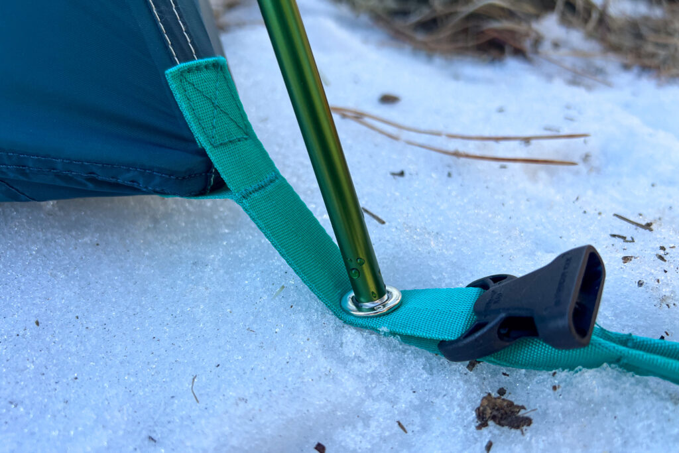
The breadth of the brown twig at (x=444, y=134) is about 0.002 m.
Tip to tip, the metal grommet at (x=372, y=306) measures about 0.019 m.
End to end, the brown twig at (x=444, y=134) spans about 0.123 m.
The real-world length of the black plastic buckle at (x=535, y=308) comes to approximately 0.051 m.
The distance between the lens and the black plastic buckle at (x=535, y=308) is 0.218 m.
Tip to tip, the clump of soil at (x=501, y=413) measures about 0.017 m.
